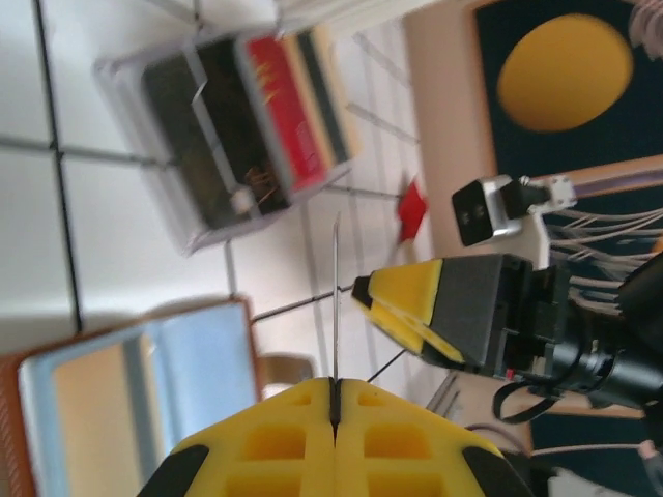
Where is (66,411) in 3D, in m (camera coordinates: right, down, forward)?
(-0.100, 0.061, 0.154)

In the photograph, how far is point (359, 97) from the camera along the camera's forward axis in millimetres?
496

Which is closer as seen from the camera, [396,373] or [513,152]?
[396,373]

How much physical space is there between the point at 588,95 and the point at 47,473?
771mm

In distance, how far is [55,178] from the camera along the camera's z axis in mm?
178

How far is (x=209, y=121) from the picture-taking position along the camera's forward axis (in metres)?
0.217

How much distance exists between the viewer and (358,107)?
0.489 meters

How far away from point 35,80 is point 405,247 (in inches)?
18.71

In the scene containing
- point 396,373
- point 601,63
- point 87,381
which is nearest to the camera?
point 87,381

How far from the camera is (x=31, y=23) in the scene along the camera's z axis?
17.6 cm

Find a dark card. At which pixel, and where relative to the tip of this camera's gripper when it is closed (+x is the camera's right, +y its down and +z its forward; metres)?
[212,129], offset (-0.064, -0.099, 0.125)

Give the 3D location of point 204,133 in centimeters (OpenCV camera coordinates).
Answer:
(-6.7, -6.4, 22.0)

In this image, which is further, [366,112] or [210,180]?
[366,112]

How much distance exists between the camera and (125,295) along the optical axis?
0.658ft

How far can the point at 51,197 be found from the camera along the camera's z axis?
17.6cm

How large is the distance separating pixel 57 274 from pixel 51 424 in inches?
2.41

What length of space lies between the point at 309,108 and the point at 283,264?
121 mm

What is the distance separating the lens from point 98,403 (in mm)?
168
